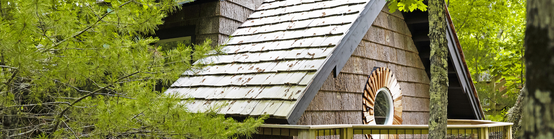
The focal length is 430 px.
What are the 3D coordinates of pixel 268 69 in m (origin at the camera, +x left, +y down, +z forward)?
(0.09, 0.00, 4.95)

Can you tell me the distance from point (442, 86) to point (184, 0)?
2436mm

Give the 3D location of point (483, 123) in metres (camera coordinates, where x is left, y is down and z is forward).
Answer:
(-3.26, 0.85, 6.97)

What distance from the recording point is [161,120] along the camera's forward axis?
124 inches

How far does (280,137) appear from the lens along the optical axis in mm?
4547

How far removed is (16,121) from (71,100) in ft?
1.49

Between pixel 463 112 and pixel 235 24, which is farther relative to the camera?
pixel 463 112

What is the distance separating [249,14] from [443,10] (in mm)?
3238

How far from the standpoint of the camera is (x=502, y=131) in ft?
20.9

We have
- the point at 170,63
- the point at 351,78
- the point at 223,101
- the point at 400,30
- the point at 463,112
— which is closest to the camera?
the point at 170,63

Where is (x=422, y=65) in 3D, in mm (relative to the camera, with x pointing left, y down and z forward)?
(-2532, -69, 7609)

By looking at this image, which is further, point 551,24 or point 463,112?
point 463,112

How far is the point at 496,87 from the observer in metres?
16.4

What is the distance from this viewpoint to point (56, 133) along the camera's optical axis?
3002 mm

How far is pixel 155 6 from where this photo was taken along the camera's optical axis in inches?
127

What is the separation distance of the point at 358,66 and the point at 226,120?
2.79 meters

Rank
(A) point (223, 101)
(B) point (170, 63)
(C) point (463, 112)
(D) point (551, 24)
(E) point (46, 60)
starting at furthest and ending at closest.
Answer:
(C) point (463, 112) > (A) point (223, 101) > (B) point (170, 63) > (E) point (46, 60) > (D) point (551, 24)

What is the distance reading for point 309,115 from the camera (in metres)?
4.86

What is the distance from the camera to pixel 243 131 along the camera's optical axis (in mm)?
3429

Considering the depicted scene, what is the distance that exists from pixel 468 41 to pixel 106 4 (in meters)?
14.2

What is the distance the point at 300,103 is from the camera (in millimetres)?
4195

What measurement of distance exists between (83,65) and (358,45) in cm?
386

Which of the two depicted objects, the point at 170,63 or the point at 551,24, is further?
the point at 170,63
